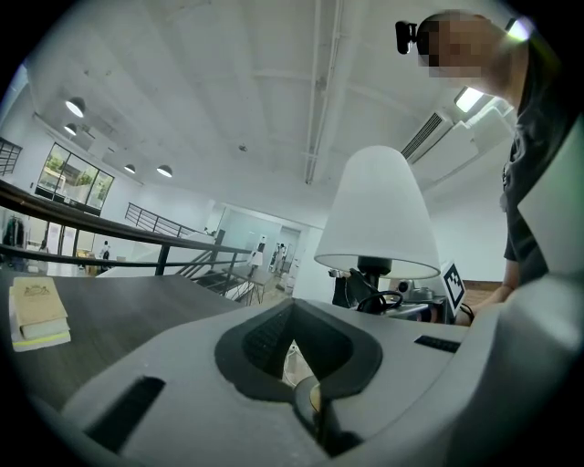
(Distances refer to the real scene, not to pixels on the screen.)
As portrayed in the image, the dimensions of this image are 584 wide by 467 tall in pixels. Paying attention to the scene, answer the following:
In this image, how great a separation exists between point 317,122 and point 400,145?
163.7 cm

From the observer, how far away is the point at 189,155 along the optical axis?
12.720 ft

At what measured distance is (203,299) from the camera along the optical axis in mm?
748

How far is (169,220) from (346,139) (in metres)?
6.105

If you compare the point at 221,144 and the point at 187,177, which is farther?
the point at 187,177

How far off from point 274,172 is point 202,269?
3.643m

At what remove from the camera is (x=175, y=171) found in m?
4.045

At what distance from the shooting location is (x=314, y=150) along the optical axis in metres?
2.714

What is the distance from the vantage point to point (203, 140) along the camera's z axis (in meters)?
3.266

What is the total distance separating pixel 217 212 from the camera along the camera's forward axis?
4.699m

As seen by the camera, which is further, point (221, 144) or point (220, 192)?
point (220, 192)

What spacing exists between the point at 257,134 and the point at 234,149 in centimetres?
111.0

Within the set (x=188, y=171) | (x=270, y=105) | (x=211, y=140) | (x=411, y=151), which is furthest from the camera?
(x=188, y=171)

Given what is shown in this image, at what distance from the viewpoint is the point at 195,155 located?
12.830 ft

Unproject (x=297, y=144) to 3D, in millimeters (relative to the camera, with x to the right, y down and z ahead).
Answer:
(98, -2084, 2961)

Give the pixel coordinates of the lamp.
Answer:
(379, 220)

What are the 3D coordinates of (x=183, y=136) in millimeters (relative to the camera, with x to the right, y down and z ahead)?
(-3288, -2888, 3001)

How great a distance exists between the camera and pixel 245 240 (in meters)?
5.009
